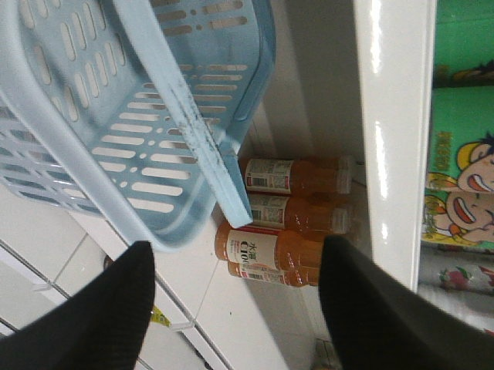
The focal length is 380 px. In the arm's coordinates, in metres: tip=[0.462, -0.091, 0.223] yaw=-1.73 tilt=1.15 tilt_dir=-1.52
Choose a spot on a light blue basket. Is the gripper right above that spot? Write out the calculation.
Light blue basket: pixel (93, 142)
Spot straight below the gripper: left of the picture
Offset right in the picture ≈ 0.184 m
Offset up in the picture ≈ 0.005 m
Picture right, in the arm's axes = (cos(yaw), sin(yaw)) = (cos(-1.73), sin(-1.73)) = (-0.159, -0.987)
Picture up, in the arm's axes = (-sin(yaw), cos(yaw)) = (0.987, -0.159)
Move = offset right * picture right + offset up * picture up = 0.184 * (-0.159, -0.987) + 0.005 * (0.987, -0.159) = (-0.024, -0.182) m
New position = tip + move = (0.462, -0.091) + (-0.024, -0.182) = (0.438, -0.273) m
Length of the move = sqrt((-0.024)^2 + (-0.182)^2) = 0.184 m
Lined up (within 0.02 m)? 0.184 >= 0.02, so no
